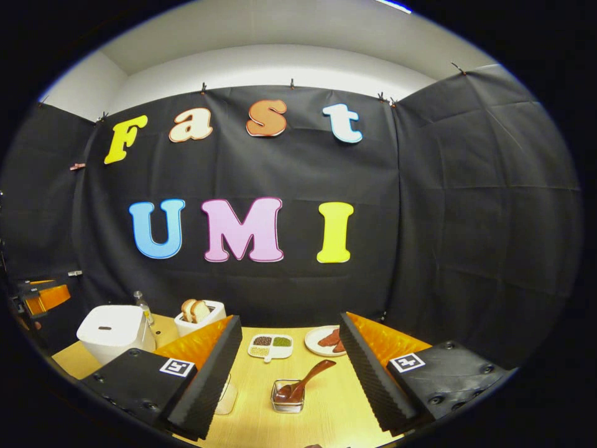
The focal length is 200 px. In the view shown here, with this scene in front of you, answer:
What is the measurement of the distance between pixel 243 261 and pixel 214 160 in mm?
544

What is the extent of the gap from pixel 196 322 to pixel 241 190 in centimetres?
63.8

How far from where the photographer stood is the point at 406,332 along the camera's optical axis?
0.776 meters

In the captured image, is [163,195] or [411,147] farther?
[411,147]

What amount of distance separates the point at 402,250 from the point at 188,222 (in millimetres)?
1070

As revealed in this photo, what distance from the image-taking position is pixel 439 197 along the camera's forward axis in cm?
75.7

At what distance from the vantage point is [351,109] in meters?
0.950

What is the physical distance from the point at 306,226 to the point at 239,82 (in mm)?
1058

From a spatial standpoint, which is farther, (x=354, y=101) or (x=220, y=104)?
(x=354, y=101)

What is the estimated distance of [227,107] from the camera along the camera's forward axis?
2.686 feet

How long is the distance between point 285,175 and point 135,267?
36.73 inches

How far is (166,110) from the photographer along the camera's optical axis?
2.447 feet

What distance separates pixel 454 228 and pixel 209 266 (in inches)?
43.89

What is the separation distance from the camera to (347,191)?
3.026ft

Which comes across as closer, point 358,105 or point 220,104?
point 220,104

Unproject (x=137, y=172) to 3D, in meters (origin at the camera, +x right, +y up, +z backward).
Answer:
(-0.808, 0.304, -0.731)

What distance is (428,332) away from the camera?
2.141 ft

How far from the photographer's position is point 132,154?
71.2cm

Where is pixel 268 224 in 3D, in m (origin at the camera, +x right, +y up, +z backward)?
(-0.131, -0.001, -0.865)

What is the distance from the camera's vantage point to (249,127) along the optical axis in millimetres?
853

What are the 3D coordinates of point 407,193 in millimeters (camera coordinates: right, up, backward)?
(585, 189, -952)
